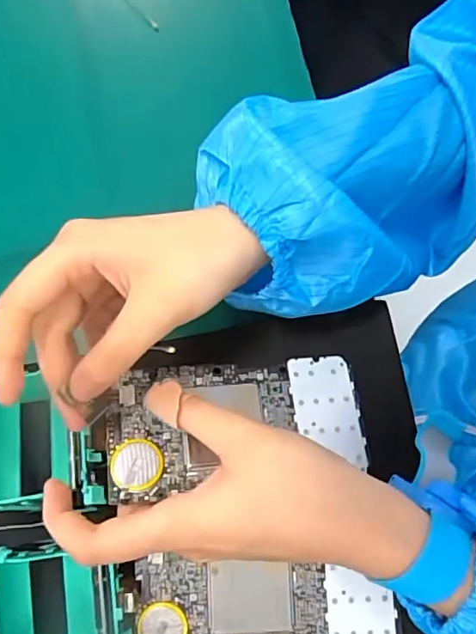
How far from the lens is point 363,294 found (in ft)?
0.86

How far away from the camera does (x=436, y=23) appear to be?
0.31m

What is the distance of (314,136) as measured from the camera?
0.25 metres

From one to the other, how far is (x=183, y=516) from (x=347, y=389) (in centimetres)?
11.9

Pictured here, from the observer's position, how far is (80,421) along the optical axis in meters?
0.23

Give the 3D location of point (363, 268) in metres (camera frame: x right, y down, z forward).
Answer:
(0.061, -0.021, 0.251)

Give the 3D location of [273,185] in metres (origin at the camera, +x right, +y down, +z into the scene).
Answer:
(0.016, -0.053, 0.223)

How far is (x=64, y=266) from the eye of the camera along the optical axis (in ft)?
0.71

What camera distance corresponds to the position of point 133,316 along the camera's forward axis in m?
0.22

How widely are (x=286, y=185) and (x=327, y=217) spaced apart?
23 mm

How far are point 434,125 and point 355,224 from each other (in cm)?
9.1

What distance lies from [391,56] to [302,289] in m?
0.43

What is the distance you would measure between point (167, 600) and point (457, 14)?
34.9 cm

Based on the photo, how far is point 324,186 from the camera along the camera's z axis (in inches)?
8.97

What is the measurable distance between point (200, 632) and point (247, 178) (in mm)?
216

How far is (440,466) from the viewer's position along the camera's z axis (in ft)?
0.74

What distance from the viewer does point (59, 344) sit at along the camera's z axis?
231 millimetres

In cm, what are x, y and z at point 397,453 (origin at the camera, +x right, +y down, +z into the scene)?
(8.9, 7.7, 27.9)
